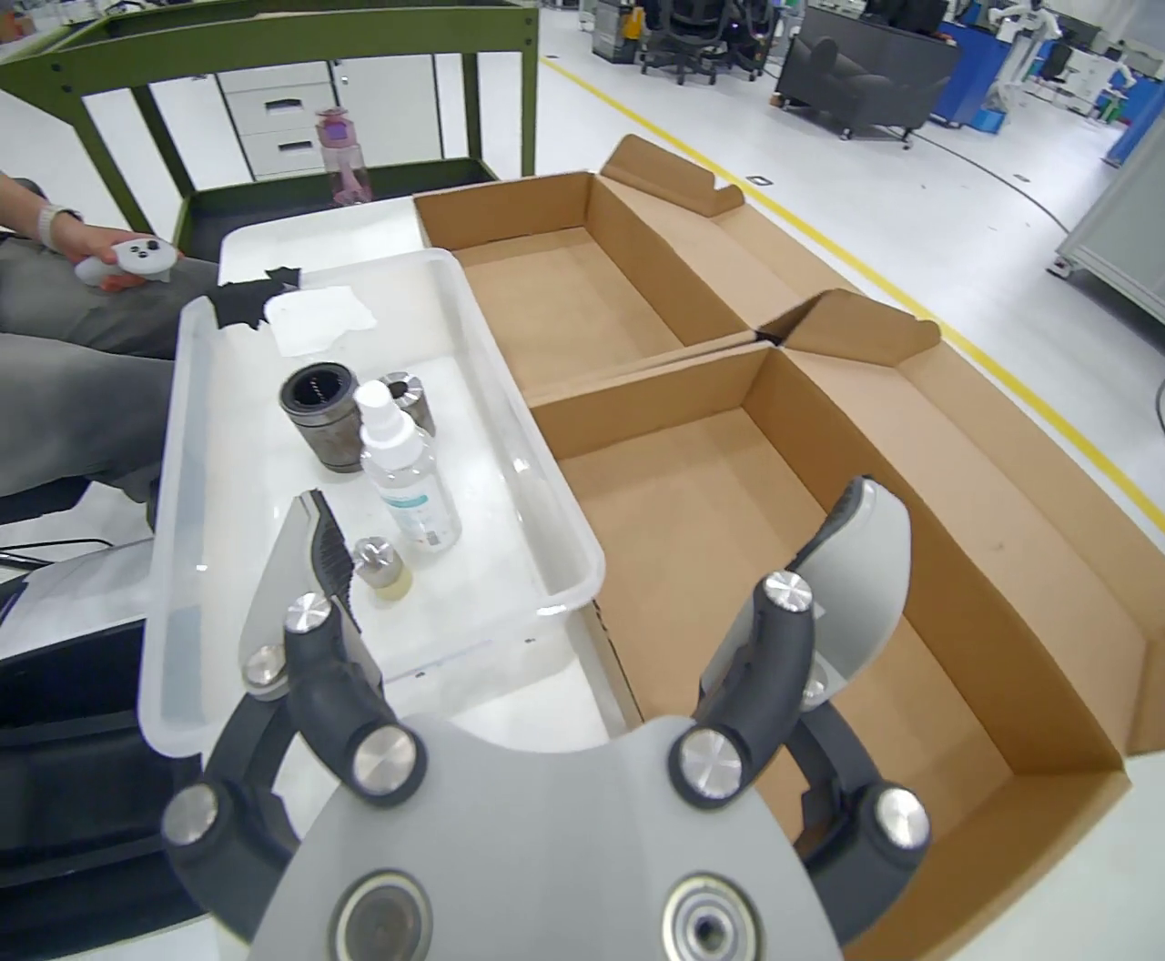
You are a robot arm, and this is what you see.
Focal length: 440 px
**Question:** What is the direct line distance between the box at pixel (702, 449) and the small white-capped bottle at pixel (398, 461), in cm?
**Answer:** about 24.3 centimetres

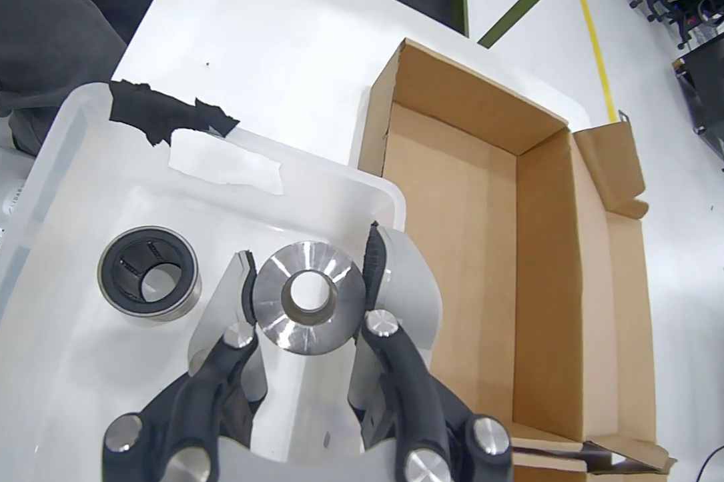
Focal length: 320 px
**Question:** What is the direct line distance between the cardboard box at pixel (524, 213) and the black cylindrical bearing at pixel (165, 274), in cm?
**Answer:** about 37.6 centimetres

